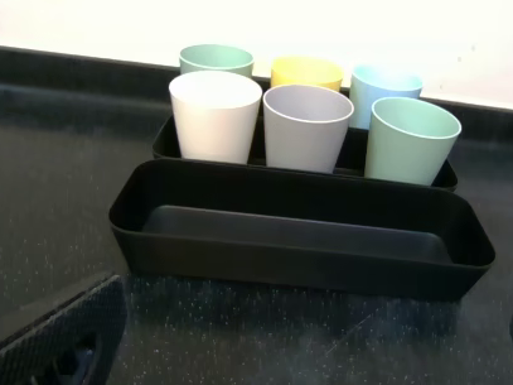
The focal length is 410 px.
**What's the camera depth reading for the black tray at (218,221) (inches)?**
About 13.2 in.

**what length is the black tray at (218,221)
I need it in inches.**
Approximately 10.5 in.

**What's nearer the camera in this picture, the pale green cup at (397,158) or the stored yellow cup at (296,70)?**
Pretty sure it's the pale green cup.

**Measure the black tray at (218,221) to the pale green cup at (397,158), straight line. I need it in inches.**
Estimated: 6.3 in.

